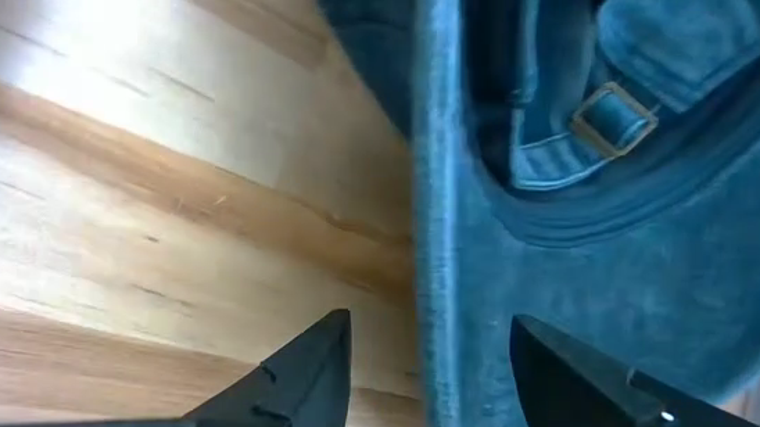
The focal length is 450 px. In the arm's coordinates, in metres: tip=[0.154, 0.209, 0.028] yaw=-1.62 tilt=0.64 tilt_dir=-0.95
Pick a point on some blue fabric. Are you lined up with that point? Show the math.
Blue fabric: at (646, 247)
Spot straight below the gripper: (389, 322)
Offset right in the picture ~ 0.090 m
Offset up in the picture ~ 0.022 m
Picture right, in the arm's axes = (cos(yaw), sin(yaw)) = (cos(-1.62), sin(-1.62)) = (-0.049, -0.999)
Picture up, in the arm's axes = (-sin(yaw), cos(yaw)) = (0.999, -0.049)
Move = offset right * picture right + offset up * picture up = 0.090 * (-0.049, -0.999) + 0.022 * (0.999, -0.049) = (0.018, -0.091) m
Goal = tip + move = (0.154, 0.209) + (0.018, -0.091) = (0.172, 0.118) m
Length of the move = sqrt(0.018**2 + (-0.091)**2) = 0.093 m
Lined up (within 0.02 m)? 0.093 >= 0.02, so no
